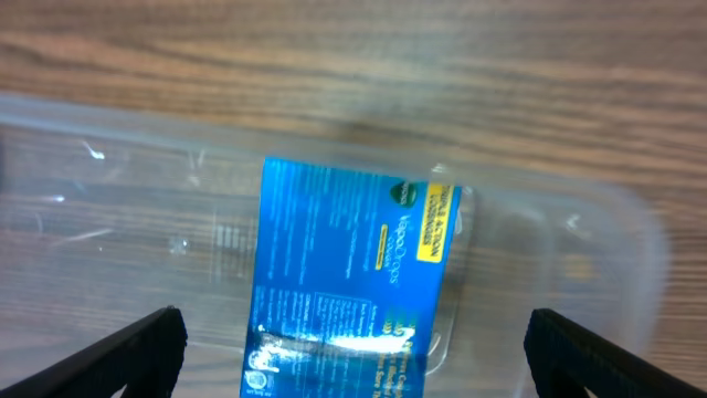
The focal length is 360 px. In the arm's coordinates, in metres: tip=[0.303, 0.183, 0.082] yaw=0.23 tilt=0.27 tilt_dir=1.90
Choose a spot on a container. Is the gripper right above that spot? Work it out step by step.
Container: pixel (130, 186)
Going straight down, the gripper lands at: (353, 274)
Error right in the image ≈ -0.117 m
Error up in the image ≈ 0.025 m
Image right, in the arm's axes = (cos(yaw), sin(yaw)) = (cos(0.23), sin(0.23)) = (0.974, 0.228)
Image up, in the arm's axes = (-sin(yaw), cos(yaw)) = (-0.228, 0.974)
Move = error right × image right + error up × image up = -0.117 × (0.974, 0.228) + 0.025 × (-0.228, 0.974) = (-0.120, -0.002) m
Target = tip + move = (0.303, 0.183) + (-0.120, -0.002) = (0.183, 0.181) m
Distance to move = √((-0.120)² + (-0.002)²) = 0.120 m
Lined up (within 0.02 m)? 0.120 ≥ 0.02, so no
